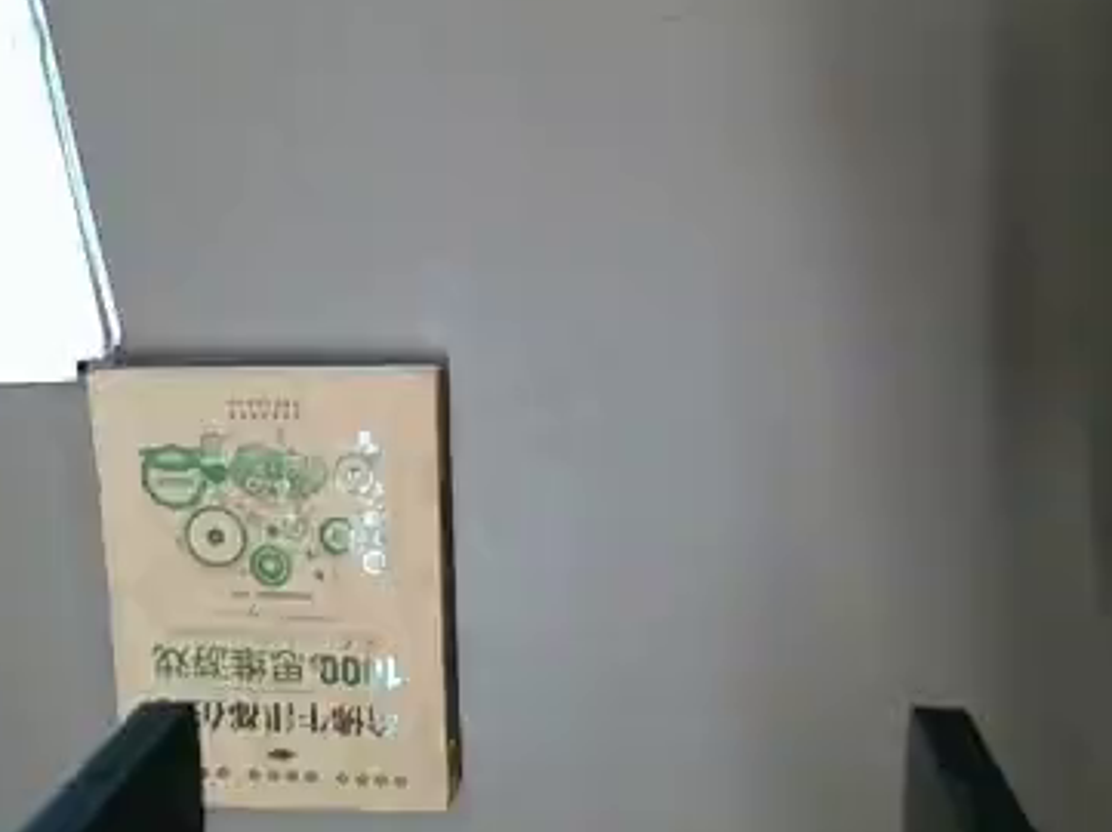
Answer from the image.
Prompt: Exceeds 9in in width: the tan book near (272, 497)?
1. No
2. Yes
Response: 1. No

